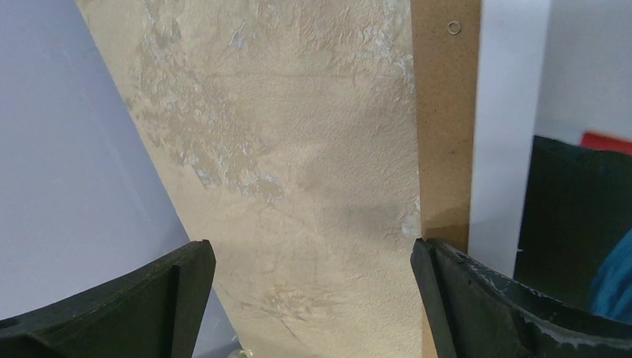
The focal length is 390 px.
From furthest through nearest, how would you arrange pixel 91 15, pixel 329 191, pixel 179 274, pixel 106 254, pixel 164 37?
pixel 106 254 > pixel 91 15 > pixel 164 37 > pixel 329 191 > pixel 179 274

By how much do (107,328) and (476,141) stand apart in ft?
0.36

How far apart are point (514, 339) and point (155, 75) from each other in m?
0.22

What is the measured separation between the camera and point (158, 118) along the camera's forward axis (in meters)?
0.24

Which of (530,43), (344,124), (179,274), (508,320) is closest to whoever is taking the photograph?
(508,320)

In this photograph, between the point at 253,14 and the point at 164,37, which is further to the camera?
the point at 164,37

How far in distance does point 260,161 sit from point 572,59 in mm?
140

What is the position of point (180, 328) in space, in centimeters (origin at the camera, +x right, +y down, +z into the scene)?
(-4.0, 4.5, 11.8)

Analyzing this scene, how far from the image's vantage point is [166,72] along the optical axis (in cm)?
21.6

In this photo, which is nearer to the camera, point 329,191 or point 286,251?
point 329,191

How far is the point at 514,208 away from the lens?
119 mm

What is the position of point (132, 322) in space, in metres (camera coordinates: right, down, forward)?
(-0.042, 0.033, 0.092)

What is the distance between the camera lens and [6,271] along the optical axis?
0.828 feet

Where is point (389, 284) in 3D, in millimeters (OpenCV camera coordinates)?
(34, 48, 177)

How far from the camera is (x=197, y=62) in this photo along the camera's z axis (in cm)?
19.5

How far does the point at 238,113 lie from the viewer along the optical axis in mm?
192

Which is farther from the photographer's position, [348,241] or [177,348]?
[348,241]

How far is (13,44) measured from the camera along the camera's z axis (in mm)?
257

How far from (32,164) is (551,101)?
30.0 cm

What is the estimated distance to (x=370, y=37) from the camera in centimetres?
13.0

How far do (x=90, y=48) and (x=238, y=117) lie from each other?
0.482 feet

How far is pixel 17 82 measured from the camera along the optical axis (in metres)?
0.26

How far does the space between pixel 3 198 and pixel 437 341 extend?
10.65 inches
